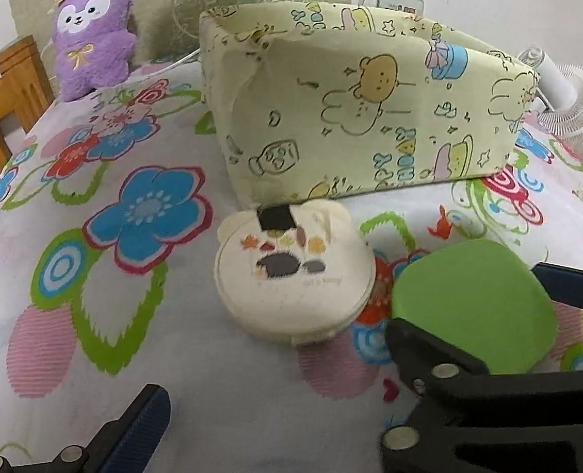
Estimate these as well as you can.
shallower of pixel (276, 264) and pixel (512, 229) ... pixel (276, 264)
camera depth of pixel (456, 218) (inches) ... 7.0
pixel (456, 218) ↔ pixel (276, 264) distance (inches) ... 4.6
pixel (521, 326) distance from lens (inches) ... 4.5
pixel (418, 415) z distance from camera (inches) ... 2.5
